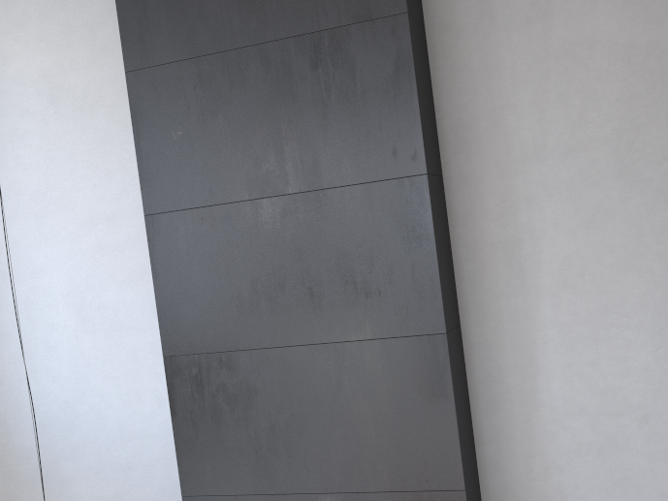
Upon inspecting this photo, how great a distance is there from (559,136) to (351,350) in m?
1.40

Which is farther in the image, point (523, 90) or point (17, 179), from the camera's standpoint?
point (17, 179)

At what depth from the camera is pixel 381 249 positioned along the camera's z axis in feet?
13.2

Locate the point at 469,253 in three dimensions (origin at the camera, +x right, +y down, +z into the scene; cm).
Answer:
(66, 1, 419)

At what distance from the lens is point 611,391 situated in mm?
3995

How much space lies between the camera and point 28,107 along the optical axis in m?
5.02

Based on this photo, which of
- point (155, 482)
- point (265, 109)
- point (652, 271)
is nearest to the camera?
point (652, 271)

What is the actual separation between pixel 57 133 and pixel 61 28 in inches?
23.0

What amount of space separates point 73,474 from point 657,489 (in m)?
3.25

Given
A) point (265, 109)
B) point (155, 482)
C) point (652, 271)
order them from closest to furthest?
point (652, 271), point (265, 109), point (155, 482)

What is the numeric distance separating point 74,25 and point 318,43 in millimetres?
1637

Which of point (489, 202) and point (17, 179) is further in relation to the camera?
point (17, 179)

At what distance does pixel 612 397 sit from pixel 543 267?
687 millimetres

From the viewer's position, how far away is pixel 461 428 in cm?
400

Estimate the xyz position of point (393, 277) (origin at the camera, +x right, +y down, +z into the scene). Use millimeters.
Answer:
(276, 127, 3997)

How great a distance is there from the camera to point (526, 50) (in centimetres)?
405

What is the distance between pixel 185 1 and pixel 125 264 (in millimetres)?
1489

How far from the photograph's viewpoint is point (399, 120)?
395cm

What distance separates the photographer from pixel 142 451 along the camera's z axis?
4.89 m

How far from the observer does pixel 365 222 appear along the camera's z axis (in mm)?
4026

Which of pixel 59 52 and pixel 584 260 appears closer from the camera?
pixel 584 260

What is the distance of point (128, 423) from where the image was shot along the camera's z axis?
4906 mm

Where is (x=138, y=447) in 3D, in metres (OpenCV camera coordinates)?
(-1.12, 1.12, 4.89)
